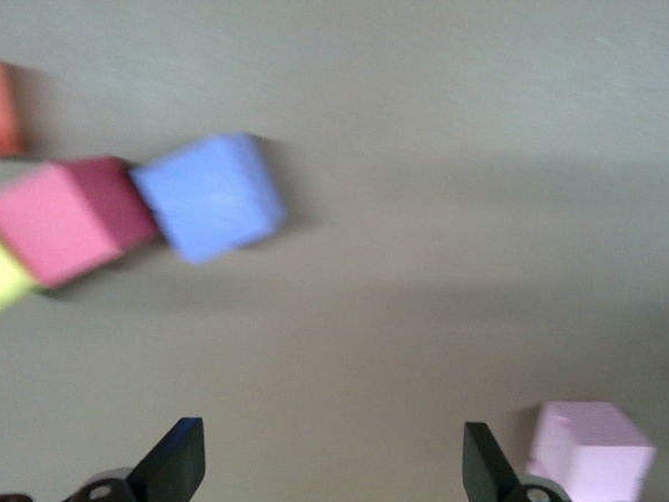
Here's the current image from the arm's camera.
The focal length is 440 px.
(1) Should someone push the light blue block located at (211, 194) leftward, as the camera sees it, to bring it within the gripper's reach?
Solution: No
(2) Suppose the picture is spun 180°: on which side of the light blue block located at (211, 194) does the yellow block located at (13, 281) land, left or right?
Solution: Right
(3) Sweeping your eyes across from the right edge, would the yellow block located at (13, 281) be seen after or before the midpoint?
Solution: After
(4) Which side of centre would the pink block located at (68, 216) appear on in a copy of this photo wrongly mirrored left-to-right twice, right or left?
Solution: Left
